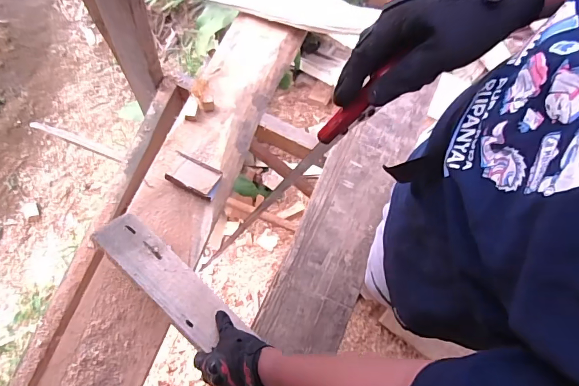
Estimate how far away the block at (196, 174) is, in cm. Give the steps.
Edge pixels: (166, 172), (211, 194)
Physical span ≈ 9.9 cm
Apparent span = √((211 − 166)² + (194 − 172)²) = 50 px
Focal length ≈ 390 px
Depth = focal length × physical span ÷ apparent span = 390 × 9.9 ÷ 50 = 77.2 cm
